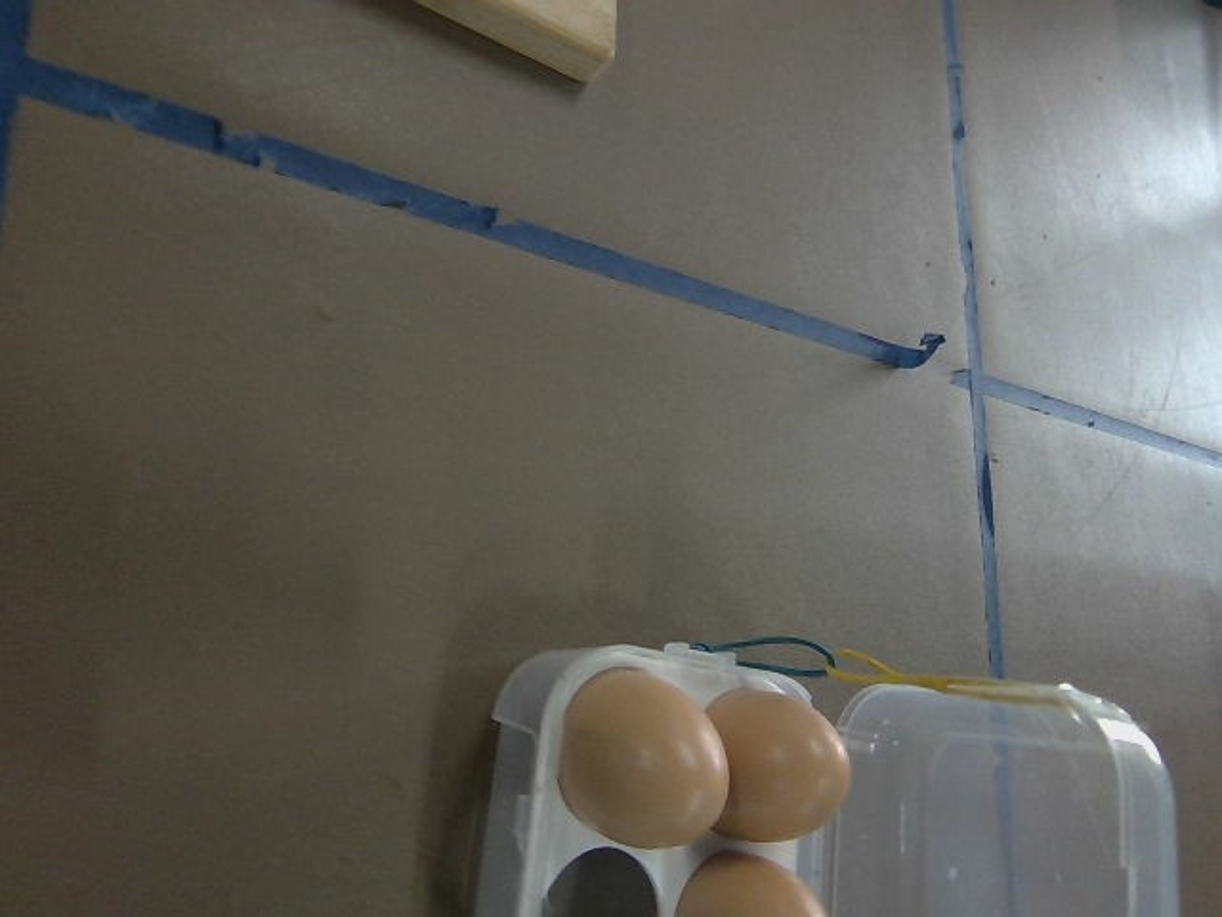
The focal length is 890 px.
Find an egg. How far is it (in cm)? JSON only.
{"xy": [642, 755], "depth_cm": 23.3}
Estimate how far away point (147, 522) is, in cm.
21.2
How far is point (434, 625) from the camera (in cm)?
25.2
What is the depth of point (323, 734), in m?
0.229
